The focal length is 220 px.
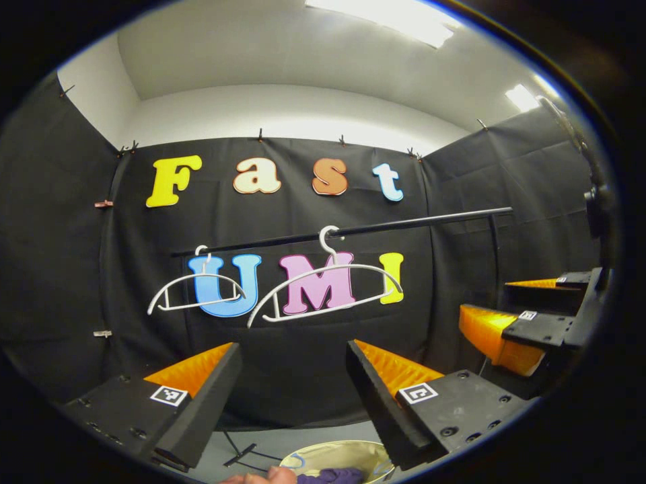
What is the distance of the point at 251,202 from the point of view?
0.959m

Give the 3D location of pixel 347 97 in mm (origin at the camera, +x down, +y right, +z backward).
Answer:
(-1662, 323, -1727)

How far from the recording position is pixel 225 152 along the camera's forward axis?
37.94 inches

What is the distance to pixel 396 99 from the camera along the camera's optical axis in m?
1.884

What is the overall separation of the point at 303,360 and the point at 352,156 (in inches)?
50.41

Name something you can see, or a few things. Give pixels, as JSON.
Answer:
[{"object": "cream laundry hamper", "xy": [326, 449]}, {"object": "black rail", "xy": [419, 221]}]

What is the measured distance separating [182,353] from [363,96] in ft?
9.382

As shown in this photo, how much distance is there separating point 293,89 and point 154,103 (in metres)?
1.371

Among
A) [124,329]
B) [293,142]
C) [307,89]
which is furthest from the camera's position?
[307,89]

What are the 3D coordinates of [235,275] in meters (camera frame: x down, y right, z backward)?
(0.171, -0.377, -0.872)

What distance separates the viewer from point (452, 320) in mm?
982

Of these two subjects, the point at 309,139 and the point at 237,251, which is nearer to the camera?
the point at 237,251

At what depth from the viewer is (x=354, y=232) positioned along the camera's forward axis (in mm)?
431

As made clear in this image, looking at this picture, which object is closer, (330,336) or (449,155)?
(330,336)

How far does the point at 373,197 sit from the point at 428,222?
0.846 meters

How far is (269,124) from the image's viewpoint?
4.353 feet

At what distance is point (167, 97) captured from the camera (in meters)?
1.174

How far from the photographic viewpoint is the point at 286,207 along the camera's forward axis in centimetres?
100.8
